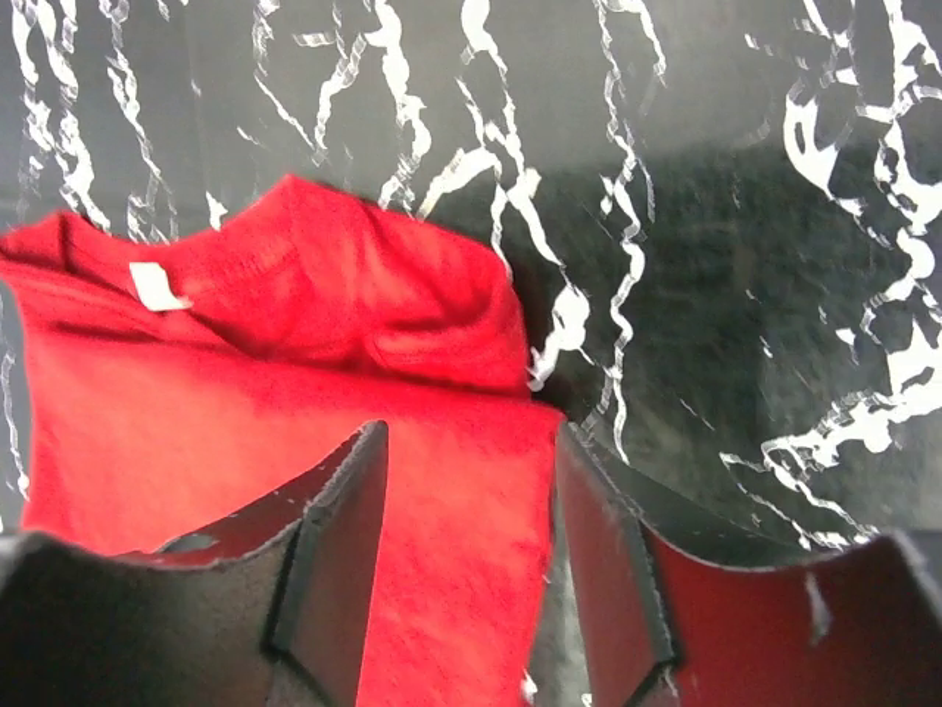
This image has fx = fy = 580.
Query: Looking at this photo, what's the depth of the white label at pixel (152, 283) (cm)? No need to be exact.
Result: 25
Query: whats the distance gripper tips -> the red cloth at pixel (342, 312)
Measure in cm. No need to be exact.
Result: 10
Query: What's the sideways correction so the jaws line up with the white label at pixel (152, 283) (cm)? No need to be exact. Positive means left.
Result: +14
